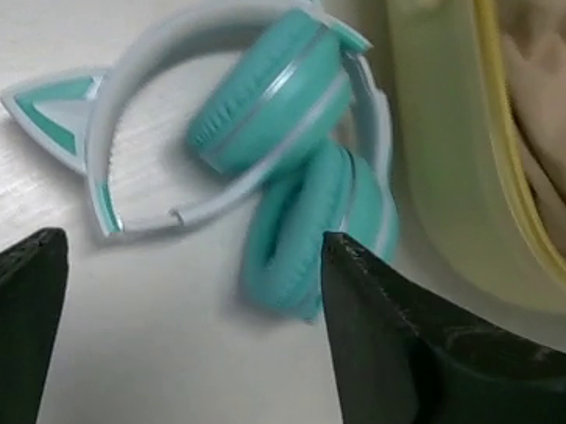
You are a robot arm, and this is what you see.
Relative to the camera, is the teal cat-ear headphones at [265, 94] nearer than the point at [117, 52]? Answer yes or no.
Yes

Under 0.6 metres from the camera, the point at [449, 53]? Answer yes or no.
Yes

what is distance of the point at [142, 137] to the camera
[metres] Digits only.
0.320

I'd like the distance from the camera to the point at [172, 253]. [metres] Digits only.
0.321

please estimate depth for the point at [270, 407]
[metres] Digits only.
0.337

How far is the point at [507, 58] from me, looking through this camera (metres)? Digits only.
0.310

